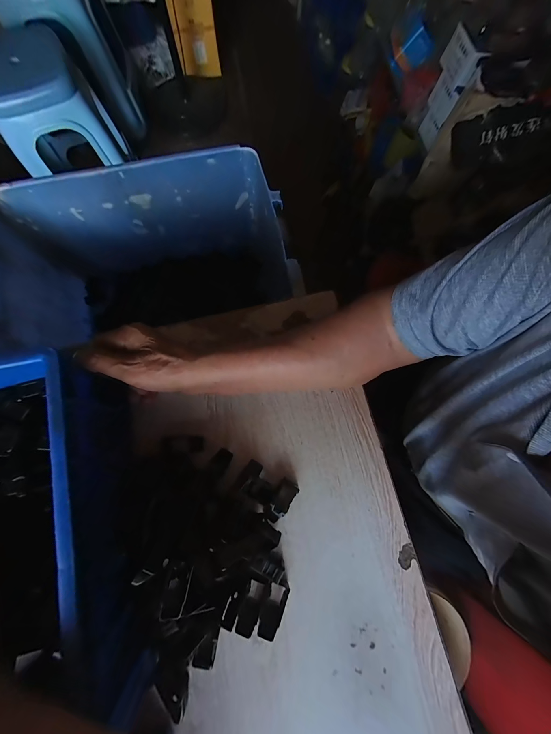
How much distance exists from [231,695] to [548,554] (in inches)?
13.12

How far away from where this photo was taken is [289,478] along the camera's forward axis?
1.071ft

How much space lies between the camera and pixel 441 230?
2.371 ft

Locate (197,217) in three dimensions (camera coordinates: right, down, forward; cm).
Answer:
(-17.4, -33.3, 59.6)

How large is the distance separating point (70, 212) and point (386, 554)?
0.77 meters

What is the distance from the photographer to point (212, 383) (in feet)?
0.93

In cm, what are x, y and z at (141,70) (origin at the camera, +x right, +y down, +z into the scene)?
(-64.6, -143.3, 129.6)

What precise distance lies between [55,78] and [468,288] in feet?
4.38

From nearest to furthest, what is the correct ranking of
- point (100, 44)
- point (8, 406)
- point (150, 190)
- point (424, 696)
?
point (8, 406), point (424, 696), point (150, 190), point (100, 44)

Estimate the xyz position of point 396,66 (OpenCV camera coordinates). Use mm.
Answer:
(367, -913, 815)

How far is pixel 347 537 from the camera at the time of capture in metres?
0.31

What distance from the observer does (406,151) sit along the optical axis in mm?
912

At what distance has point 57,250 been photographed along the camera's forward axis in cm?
59.6

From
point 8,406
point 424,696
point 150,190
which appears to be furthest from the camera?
point 150,190

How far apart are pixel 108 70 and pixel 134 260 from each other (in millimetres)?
1020

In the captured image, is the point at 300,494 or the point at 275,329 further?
the point at 275,329

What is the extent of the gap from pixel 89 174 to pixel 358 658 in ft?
2.60

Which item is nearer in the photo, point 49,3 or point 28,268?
point 28,268

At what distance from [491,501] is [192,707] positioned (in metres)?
0.36

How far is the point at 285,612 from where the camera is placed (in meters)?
0.30

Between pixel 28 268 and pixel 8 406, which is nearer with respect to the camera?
pixel 8 406

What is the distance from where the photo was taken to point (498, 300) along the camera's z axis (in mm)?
209

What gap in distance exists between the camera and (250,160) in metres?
0.49
